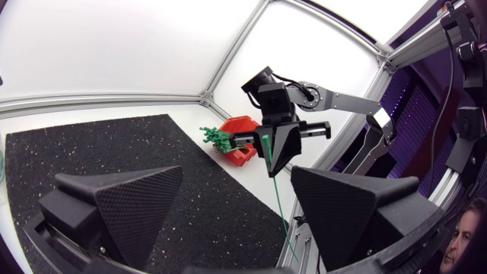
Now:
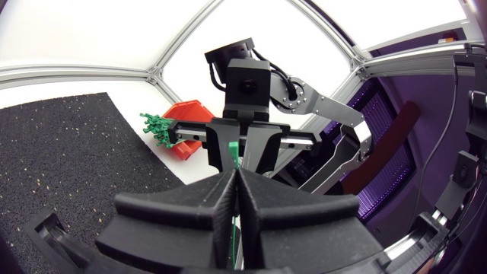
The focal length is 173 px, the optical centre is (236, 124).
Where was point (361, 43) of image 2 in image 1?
[380, 38]
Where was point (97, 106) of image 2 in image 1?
[161, 124]
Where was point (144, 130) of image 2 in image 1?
[204, 140]
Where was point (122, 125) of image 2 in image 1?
[185, 138]
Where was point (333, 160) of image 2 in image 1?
[364, 149]
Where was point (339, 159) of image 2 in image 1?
[369, 146]
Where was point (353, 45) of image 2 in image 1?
[375, 42]
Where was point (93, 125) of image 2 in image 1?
[160, 138]
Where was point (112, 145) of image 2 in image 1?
[177, 153]
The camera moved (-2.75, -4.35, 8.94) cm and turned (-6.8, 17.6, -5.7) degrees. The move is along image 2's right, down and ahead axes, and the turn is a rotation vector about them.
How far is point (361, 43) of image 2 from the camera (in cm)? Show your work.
In image 1: (380, 38)
Lens distortion: too large to triangulate
Estimated depth ≈ 53.9 cm
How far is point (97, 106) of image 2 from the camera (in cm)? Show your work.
In image 1: (161, 124)
Lens distortion: too large to triangulate
Estimated depth ≈ 35.8 cm
